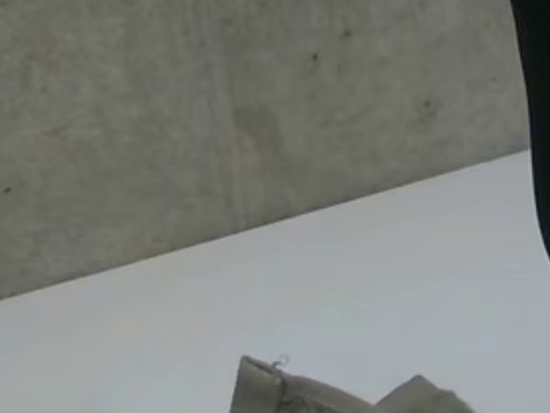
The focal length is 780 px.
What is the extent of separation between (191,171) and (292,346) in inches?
8.02

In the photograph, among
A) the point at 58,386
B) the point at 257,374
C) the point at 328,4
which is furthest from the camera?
the point at 328,4

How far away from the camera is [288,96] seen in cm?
75.0

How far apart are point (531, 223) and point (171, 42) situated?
373mm

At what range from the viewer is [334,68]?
2.483 ft

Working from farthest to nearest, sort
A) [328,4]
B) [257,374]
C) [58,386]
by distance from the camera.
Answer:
[328,4] → [58,386] → [257,374]

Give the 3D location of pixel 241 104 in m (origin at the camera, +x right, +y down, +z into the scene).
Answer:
(-0.033, -0.098, 0.735)

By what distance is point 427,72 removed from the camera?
79.3cm

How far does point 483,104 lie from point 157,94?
0.35m

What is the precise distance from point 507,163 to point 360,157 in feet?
0.54

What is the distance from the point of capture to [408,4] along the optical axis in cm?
76.3

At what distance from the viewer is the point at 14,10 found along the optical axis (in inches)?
25.08

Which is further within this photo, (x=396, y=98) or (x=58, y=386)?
(x=396, y=98)

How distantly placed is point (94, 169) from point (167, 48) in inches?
5.11

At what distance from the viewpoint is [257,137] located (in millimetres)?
752

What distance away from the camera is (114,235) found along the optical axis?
73.1 centimetres

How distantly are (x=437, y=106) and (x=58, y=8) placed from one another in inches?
15.50

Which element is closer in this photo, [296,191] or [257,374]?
[257,374]

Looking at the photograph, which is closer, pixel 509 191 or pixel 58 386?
pixel 58 386

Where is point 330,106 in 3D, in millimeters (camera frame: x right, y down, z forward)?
(54, -100, 768)

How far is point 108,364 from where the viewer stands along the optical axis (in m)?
0.62

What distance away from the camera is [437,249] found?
0.73 meters

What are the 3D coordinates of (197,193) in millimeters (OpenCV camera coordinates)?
(-75, -13, 748)
